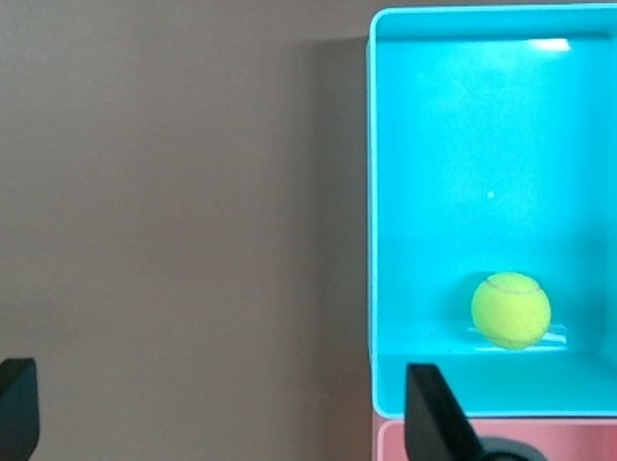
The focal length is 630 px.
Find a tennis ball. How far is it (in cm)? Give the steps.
Position in the image: (510, 301)
Endpoints: (472, 310), (549, 310)
Size in the image = 549 - 472 = 77 px
True size ~ 6.4 cm
Depth = focal length * true size / size in the image = 630 * 6.4 / 77 = 52.4 cm
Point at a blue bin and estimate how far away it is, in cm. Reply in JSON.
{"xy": [531, 126], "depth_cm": 56.7}
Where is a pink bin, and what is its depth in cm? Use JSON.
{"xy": [590, 453], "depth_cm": 58.5}
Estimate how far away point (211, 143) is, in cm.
57.8
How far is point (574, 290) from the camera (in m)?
0.576
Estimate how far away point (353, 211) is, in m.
0.578
